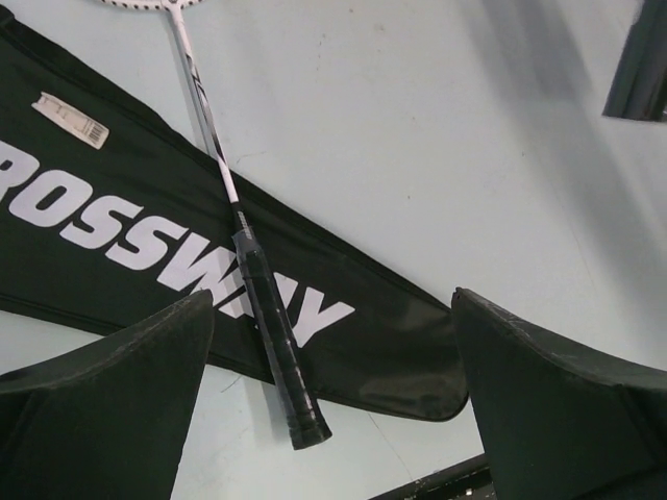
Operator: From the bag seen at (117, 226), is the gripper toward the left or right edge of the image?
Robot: right
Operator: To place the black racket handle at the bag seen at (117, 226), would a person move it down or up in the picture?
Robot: up
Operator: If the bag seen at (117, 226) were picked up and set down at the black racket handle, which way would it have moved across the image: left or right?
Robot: right
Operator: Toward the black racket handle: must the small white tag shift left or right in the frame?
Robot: right
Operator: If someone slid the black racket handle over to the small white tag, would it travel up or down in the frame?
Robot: up
